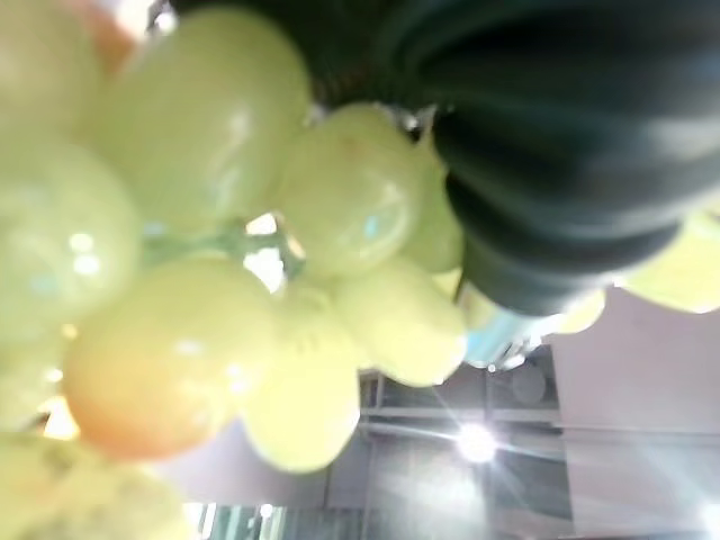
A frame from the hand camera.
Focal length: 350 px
[request] Compute the depth of the spot at pixel x=299, y=170 in camera coordinates.
[reply] ~6.9 centimeters
[request] Looking at this photo, what's the depth of the spot at pixel x=336, y=263?
[reply] ~6.9 centimeters
[request] How far from the spot at pixel x=311, y=45 is the spot at pixel x=253, y=186?
[reply] ~2.7 centimeters
[request] The spot at pixel x=258, y=289 — depth?
[reply] ~6.9 centimeters
[request] Estimate the camera's range to the spot at pixel x=311, y=45.
[reply] ~6.4 centimeters
